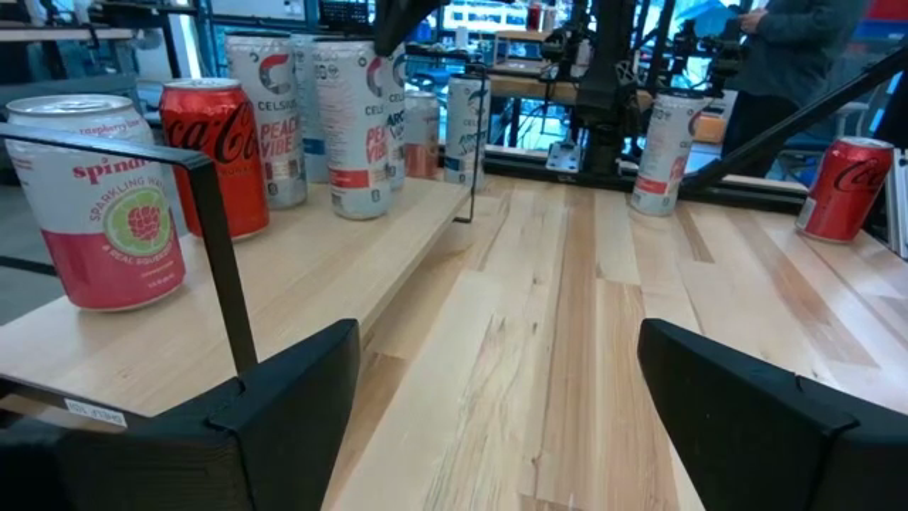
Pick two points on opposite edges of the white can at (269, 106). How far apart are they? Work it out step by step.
Actual size ≈ 15.2 cm
Edge pixels: (256, 33), (287, 206)
Apparent size = √((287 − 256)² + (206 − 33)²) = 176 px
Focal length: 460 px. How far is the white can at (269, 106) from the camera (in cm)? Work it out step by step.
Depth = focal length × actual size ÷ apparent size = 460 × 15.2 ÷ 176 = 39.7 cm
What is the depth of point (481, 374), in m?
0.328
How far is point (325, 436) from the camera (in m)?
0.085
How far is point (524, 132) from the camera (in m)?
2.499
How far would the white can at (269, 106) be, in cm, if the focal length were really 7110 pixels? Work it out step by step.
Depth = focal length × actual size ÷ apparent size = 7110 × 15.2 ÷ 176 = 614.0 cm
